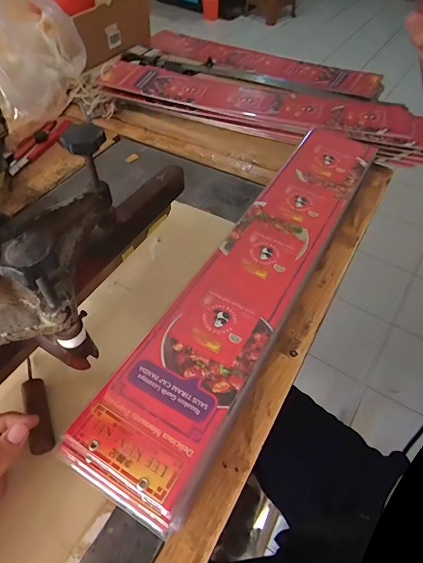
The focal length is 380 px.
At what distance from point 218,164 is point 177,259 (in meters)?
0.221

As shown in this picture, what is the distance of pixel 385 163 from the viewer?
2.060 ft

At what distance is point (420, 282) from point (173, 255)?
1572mm

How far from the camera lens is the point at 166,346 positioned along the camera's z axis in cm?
36.3

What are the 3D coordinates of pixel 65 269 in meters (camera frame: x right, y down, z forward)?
(-0.117, -0.010, 0.302)

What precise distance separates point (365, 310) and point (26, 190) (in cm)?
138.4

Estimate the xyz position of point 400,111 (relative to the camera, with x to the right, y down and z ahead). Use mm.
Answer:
(347, -312, 690)

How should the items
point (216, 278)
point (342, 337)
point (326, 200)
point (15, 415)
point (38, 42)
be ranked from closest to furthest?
point (15, 415), point (216, 278), point (326, 200), point (38, 42), point (342, 337)

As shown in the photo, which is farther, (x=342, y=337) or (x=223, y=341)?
(x=342, y=337)

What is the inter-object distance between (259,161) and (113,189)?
239 mm

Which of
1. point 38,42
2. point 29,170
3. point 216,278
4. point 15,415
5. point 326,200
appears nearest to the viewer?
point 15,415

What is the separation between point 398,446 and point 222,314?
1.321 metres

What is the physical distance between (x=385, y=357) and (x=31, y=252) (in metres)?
1.563

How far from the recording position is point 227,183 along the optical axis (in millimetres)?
583

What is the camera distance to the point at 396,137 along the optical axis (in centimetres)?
63.3

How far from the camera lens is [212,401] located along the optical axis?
0.331 metres

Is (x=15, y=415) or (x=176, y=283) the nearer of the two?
(x=15, y=415)

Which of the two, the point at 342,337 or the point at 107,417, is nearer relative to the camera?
the point at 107,417

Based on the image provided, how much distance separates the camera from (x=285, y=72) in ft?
2.752

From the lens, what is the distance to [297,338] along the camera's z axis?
1.363 feet

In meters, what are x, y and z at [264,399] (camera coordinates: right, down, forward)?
(0.052, 0.117, 0.371)

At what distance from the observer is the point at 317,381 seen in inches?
56.05

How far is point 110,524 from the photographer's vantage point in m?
0.303
